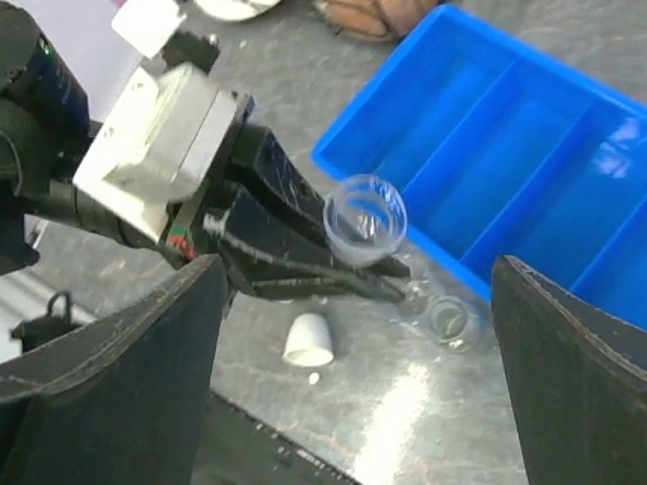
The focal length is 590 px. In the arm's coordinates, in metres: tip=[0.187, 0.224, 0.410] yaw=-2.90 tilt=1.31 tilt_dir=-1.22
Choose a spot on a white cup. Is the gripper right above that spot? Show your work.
White cup: pixel (309, 348)
Going straight down, the gripper lands at: (534, 397)
Error right in the image ≈ -0.185 m
Error up in the image ≈ 0.046 m
Image right, in the arm's axes = (cos(yaw), sin(yaw)) = (cos(-2.90), sin(-2.90)) = (-0.971, -0.239)
Image up, in the arm's axes = (-sin(yaw), cos(yaw)) = (0.239, -0.971)
Move = error right * image right + error up * image up = -0.185 * (-0.971, -0.239) + 0.046 * (0.239, -0.971) = (0.191, 0.000) m
New position = tip + move = (0.187, 0.224) + (0.191, 0.000) = (0.378, 0.224) m
Length of the move = sqrt(0.191^2 + 0.000^2) = 0.191 m
Lined up (within 0.02 m)? 0.191 >= 0.02, so no
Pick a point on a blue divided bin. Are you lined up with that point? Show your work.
Blue divided bin: pixel (513, 154)
Going straight down, the gripper lands at: (534, 397)
Error right in the image ≈ 0.008 m (measured in the arm's xy plane; from this camera angle, the point appears left of the landing spot)
Error up in the image ≈ 0.220 m
Image right, in the arm's axes = (cos(yaw), sin(yaw)) = (cos(-2.90), sin(-2.90)) = (-0.971, -0.239)
Image up, in the arm's axes = (-sin(yaw), cos(yaw)) = (0.239, -0.971)
Move = error right * image right + error up * image up = 0.008 * (-0.971, -0.239) + 0.220 * (0.239, -0.971) = (0.045, -0.216) m
New position = tip + move = (0.187, 0.224) + (0.045, -0.216) = (0.232, 0.008) m
Length of the move = sqrt(0.045^2 + (-0.216)^2) = 0.221 m
Lined up (within 0.02 m)? 0.221 >= 0.02, so no
